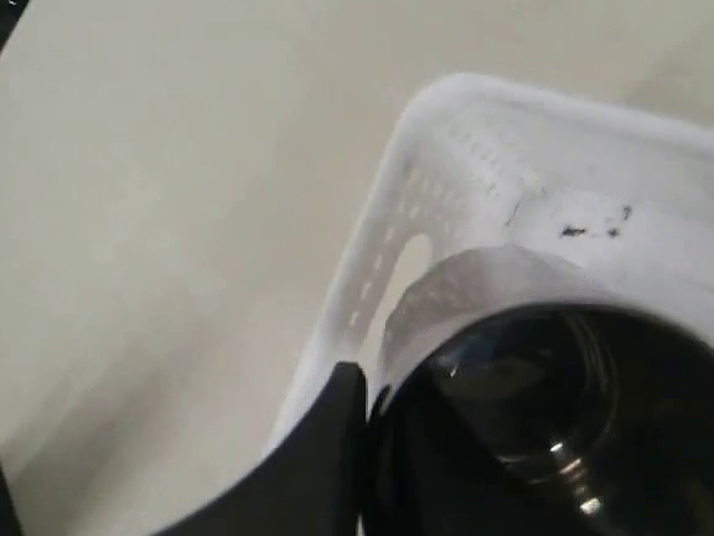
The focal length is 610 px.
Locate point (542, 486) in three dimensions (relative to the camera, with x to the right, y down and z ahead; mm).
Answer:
(45, 53, 150)

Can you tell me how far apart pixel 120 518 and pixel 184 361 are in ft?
0.343

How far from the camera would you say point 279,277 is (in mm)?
319

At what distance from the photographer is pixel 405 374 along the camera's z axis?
0.363 feet

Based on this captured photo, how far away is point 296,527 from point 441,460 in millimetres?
25

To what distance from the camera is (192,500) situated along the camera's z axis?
1.111 ft

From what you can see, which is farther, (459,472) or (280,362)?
(280,362)

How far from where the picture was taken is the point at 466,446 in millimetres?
86

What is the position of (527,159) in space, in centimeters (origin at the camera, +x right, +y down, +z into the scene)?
(6.5, -4.1, 23.1)

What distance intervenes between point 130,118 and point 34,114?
124mm

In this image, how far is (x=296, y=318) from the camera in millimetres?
310

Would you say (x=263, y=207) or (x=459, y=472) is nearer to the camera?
(x=459, y=472)

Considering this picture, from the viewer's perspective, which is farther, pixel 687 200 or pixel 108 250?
pixel 108 250

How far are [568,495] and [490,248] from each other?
115 mm

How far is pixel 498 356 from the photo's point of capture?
0.163 metres

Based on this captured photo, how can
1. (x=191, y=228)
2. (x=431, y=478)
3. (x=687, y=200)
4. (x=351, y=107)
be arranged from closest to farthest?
(x=431, y=478) → (x=687, y=200) → (x=351, y=107) → (x=191, y=228)

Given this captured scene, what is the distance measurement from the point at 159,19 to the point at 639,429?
0.381 m

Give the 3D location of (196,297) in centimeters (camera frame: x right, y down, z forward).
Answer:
(-9.2, 1.7, 35.4)

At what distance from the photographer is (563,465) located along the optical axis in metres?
0.151

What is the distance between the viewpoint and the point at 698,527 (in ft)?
0.407

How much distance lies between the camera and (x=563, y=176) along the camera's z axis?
0.237 meters

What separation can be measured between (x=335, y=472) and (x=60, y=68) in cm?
47.9

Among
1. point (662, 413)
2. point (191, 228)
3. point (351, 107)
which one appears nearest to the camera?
point (662, 413)
